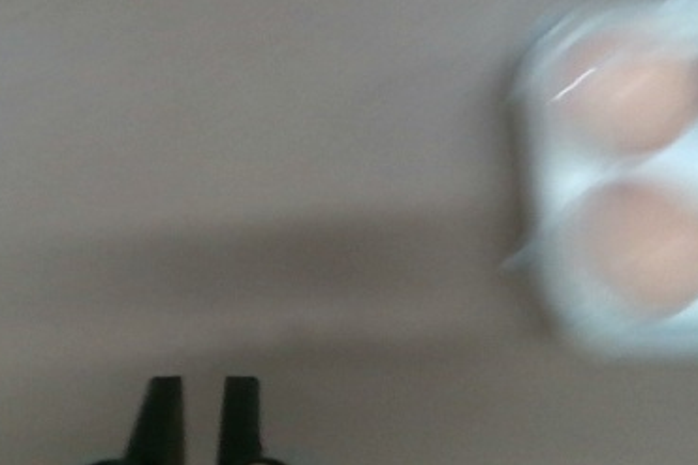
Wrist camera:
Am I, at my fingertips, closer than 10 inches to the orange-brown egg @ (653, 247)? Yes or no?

Yes.

